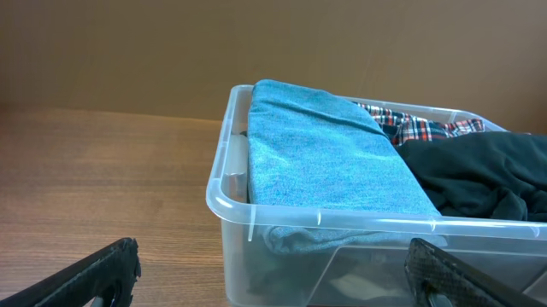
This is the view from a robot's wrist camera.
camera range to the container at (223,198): 178 millimetres.
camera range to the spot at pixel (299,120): 340 millimetres.
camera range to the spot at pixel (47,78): 539 millimetres.
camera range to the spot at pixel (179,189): 394 millimetres.
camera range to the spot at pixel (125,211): 342 millimetres.
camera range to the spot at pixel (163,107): 590 millimetres.
